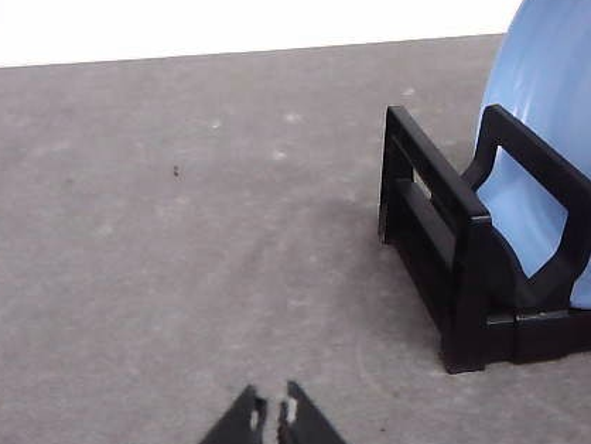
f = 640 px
Tell me the distance between the camera and point column 265, row 167. (Unit: m) Answer in JSON. -> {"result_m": 0.467}
Which of point column 287, row 245 or point column 85, row 0 is the shorter distance from the camera? Answer in JSON. -> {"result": "point column 287, row 245"}
What distance is point column 447, row 91 from the camera at (m)? Answer in JSON. -> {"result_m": 0.586}
Report the depth value at point column 116, row 301. (Unit: m) Answer in JSON. -> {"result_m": 0.335}
how far away is point column 156, row 136 from the camera in this shot
(Unit: m) Answer in JSON. -> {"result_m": 0.522}
Less than 0.27m between the lens and point column 53, row 123? Answer in JSON. -> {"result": false}
